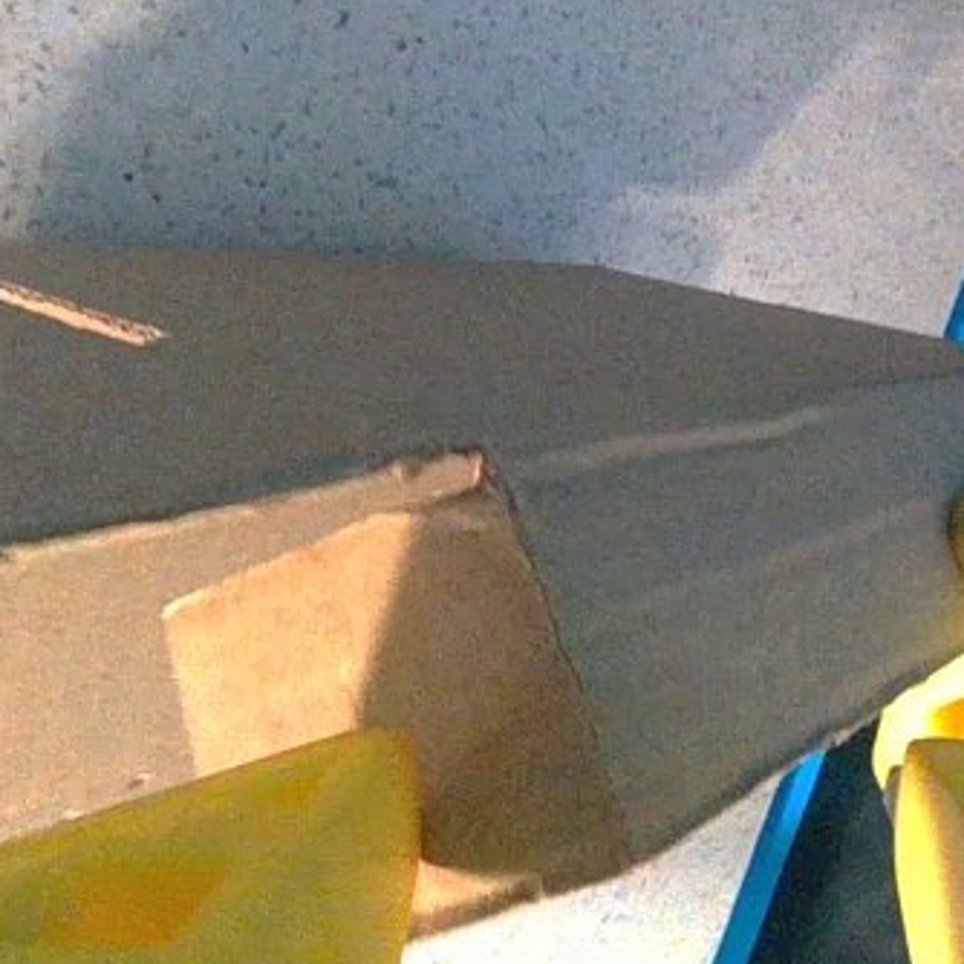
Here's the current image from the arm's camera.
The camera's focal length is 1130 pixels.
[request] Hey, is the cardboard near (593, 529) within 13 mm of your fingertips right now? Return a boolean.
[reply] false
